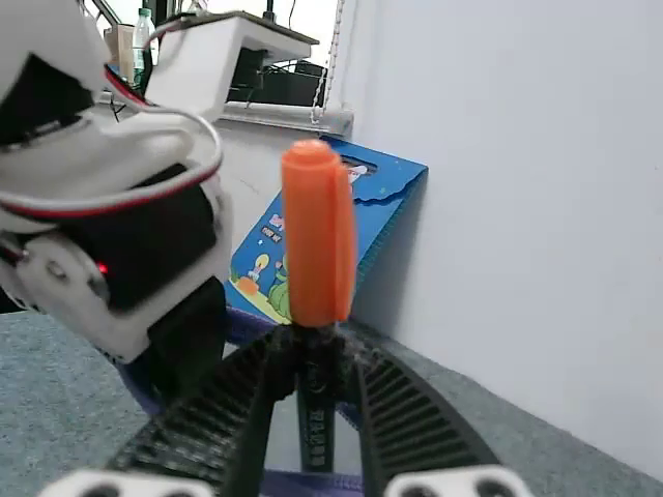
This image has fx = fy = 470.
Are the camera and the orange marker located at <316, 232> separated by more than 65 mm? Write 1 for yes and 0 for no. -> 1
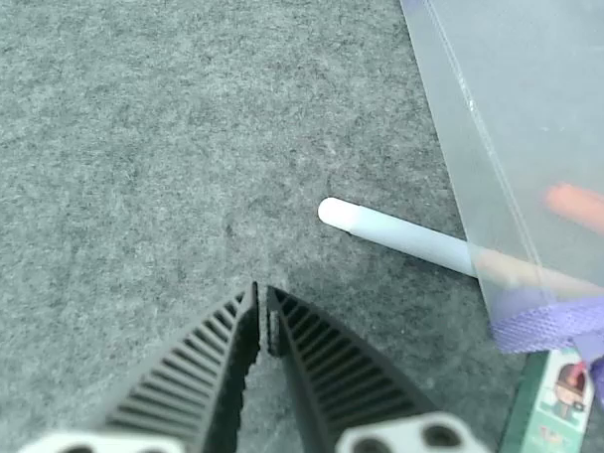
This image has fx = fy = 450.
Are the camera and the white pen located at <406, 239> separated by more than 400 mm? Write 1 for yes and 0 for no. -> 0
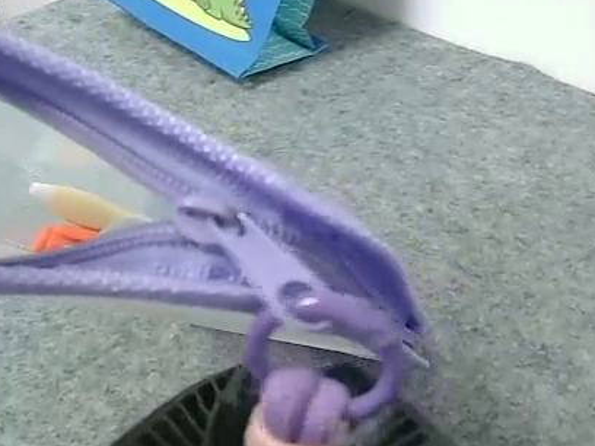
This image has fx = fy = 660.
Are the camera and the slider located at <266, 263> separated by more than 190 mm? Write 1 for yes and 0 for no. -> 0
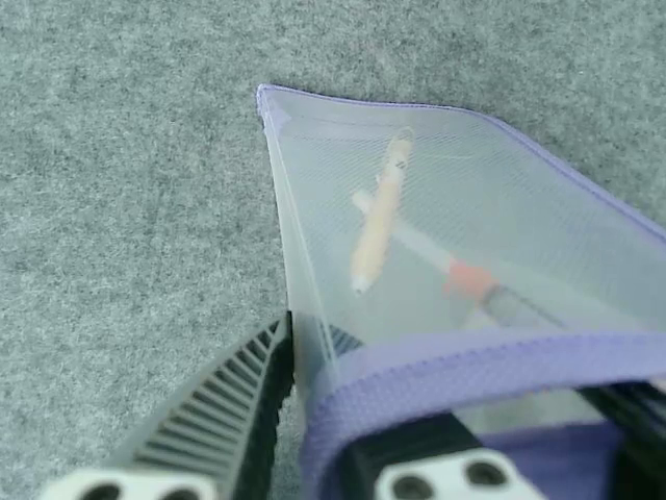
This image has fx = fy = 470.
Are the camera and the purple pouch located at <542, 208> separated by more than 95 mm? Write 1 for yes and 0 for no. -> 1
